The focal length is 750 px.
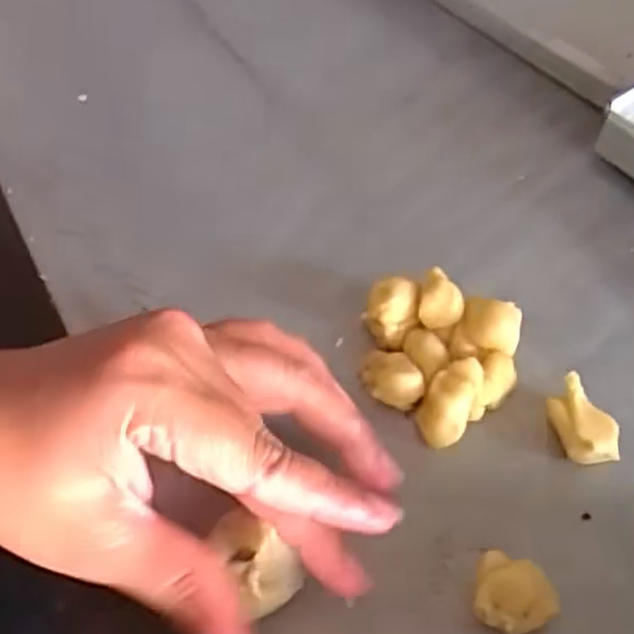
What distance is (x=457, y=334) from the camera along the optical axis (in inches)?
12.01

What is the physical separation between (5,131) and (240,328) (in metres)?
0.239

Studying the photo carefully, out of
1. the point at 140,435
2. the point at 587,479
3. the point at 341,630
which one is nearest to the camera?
the point at 140,435

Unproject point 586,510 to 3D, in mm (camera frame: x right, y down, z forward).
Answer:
(100, 72, 275)

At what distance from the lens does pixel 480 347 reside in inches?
11.79

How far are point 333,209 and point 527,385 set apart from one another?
0.446ft

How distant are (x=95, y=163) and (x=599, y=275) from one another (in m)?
0.265

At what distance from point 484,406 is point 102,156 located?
0.248 meters

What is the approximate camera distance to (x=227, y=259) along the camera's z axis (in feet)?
1.201

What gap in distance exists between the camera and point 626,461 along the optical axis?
0.930ft

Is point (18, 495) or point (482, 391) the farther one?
point (482, 391)

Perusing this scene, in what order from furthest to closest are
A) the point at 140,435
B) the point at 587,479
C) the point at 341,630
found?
the point at 587,479 > the point at 341,630 > the point at 140,435

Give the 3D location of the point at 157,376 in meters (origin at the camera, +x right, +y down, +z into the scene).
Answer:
(-0.046, 0.017, 0.220)

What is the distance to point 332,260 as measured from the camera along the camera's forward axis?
35.9cm

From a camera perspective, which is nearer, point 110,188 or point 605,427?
point 605,427

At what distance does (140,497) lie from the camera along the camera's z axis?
24.0cm

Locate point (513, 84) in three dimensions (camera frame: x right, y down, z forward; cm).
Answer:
(11.3, -13.3, 42.2)

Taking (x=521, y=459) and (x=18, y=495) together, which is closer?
(x=18, y=495)

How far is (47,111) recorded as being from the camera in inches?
17.12

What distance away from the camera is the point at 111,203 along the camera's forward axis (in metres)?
0.387

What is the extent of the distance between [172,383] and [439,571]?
4.73 inches

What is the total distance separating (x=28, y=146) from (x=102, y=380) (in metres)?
0.247

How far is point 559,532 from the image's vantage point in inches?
10.65
